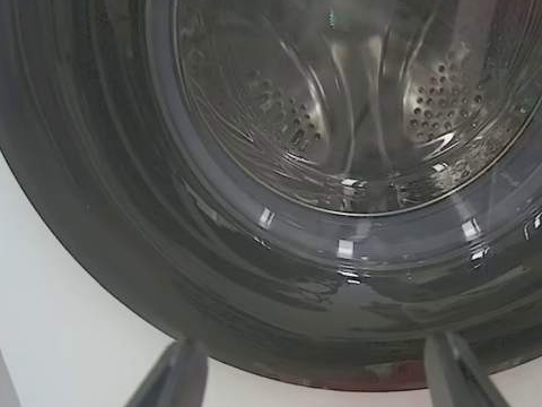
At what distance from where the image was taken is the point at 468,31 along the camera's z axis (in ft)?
1.232

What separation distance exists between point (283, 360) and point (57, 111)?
0.240m

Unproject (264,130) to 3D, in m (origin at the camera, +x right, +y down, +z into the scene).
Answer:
(-0.004, -0.054, 0.423)

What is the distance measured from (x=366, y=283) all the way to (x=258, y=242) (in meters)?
0.089

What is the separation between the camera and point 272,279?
41.5cm

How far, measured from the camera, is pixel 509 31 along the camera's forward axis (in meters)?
0.368

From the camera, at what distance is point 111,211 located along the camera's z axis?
388 mm

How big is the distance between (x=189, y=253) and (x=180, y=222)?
24 mm

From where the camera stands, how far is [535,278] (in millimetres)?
387

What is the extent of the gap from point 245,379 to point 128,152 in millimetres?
226

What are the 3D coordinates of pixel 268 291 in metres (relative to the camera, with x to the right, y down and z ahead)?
(-0.002, 0.066, 0.414)

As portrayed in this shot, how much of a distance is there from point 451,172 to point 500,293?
0.100 meters

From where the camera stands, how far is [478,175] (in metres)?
0.414

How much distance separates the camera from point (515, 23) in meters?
0.364

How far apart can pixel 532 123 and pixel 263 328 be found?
0.253 meters

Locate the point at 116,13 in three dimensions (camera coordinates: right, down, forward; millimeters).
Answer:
(-93, -115, 356)

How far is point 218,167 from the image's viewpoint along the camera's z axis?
0.419 metres

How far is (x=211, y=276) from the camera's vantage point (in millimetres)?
408
